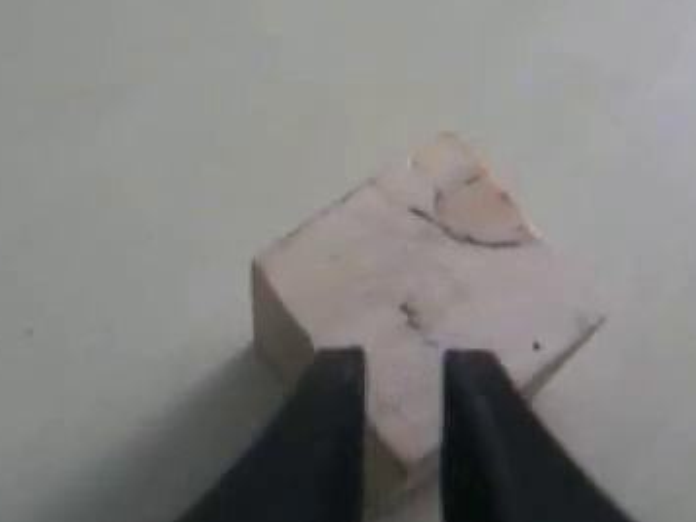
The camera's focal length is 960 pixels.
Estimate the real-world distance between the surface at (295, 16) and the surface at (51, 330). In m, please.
Just about 0.083 meters.
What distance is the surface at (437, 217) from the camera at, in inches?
It's 5.4 inches away.
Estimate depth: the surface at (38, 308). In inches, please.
Looks like 7.0 inches.
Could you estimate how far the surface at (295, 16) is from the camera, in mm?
207 millimeters, roughly.
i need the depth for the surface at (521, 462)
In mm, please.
90 millimeters or so.
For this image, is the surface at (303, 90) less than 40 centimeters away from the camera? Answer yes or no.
yes
